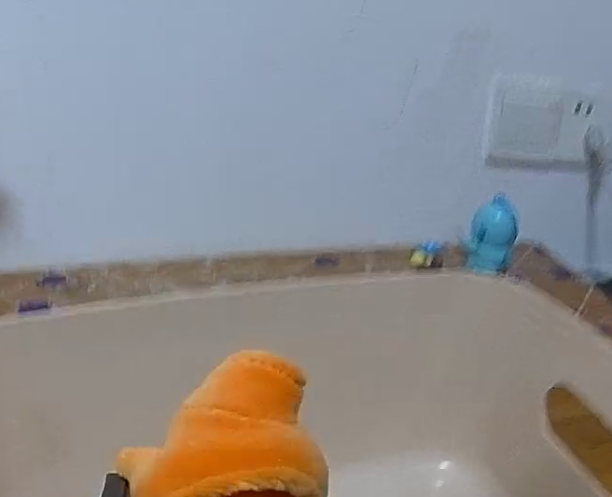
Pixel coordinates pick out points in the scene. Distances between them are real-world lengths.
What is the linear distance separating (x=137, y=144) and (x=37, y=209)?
4.09 inches

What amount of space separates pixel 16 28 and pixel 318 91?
0.866 feet

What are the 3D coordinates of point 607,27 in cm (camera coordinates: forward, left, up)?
(68.6, -33.3, 24.1)

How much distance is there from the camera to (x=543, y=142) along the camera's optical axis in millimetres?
705

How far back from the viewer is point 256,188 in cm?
63.4

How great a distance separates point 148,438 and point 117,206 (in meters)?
0.323

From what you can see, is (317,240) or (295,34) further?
(317,240)

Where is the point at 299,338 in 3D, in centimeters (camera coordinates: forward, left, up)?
(33.2, 0.3, -4.2)

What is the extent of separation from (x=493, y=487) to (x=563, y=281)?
1.147ft

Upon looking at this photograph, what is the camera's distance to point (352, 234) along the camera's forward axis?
68.0 cm

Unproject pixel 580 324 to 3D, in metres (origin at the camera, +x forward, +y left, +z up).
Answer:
(0.309, -0.129, -0.032)

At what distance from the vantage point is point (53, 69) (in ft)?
1.775

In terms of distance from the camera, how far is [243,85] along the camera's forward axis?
23.45 inches

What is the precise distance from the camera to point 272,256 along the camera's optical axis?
0.655 metres

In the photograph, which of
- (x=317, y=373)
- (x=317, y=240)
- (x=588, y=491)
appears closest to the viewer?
(x=588, y=491)

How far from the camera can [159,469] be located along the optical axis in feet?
0.416

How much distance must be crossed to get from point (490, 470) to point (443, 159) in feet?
1.248

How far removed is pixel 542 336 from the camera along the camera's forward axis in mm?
329

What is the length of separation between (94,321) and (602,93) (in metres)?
0.629

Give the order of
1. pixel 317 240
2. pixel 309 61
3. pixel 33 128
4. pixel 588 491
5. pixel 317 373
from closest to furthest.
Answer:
pixel 588 491, pixel 317 373, pixel 33 128, pixel 309 61, pixel 317 240

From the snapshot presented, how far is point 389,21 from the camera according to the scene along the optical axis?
615 mm

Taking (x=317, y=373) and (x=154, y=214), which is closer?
(x=317, y=373)

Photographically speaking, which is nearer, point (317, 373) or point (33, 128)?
point (317, 373)
